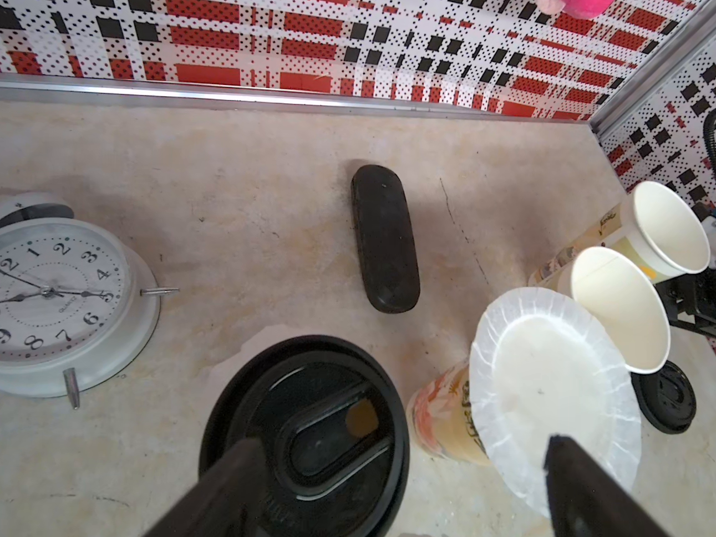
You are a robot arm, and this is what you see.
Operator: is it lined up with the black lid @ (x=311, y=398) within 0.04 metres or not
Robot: No.
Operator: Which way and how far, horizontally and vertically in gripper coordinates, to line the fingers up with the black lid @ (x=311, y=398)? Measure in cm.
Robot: To line the gripper up with the black lid @ (x=311, y=398) in its own frame, it should move 4 centimetres to the left and 4 centimetres down.
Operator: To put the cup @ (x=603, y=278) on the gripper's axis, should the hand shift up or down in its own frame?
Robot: In the gripper's own frame, the vertical direction toward the cup @ (x=603, y=278) is down.
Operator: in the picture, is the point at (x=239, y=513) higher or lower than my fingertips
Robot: The point at (x=239, y=513) is lower in the picture.
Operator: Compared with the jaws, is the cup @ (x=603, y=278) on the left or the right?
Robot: Right!
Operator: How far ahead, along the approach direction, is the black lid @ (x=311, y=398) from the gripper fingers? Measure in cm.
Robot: Around 5 centimetres to go.
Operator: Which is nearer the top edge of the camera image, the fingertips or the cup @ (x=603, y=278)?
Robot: The cup @ (x=603, y=278) is closer to the top edge than the fingertips.
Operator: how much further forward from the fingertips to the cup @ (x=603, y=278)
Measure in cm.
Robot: It's 20 centimetres.
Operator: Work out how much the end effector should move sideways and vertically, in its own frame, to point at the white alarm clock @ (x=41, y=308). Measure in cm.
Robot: To center the white alarm clock @ (x=41, y=308) on the tool axis, the gripper moves 24 centimetres to the left and 6 centimetres down.
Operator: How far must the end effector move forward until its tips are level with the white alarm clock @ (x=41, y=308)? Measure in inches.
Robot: 6 inches more.
